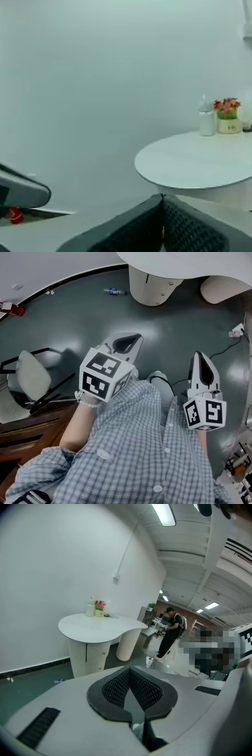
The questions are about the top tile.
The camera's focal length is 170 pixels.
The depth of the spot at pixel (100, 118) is 3.8 ft.
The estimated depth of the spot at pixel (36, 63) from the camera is 4.1 ft.
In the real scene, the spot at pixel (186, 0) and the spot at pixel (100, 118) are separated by 3.0 ft, point to point.
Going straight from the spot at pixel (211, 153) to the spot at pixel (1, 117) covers 5.5 ft.
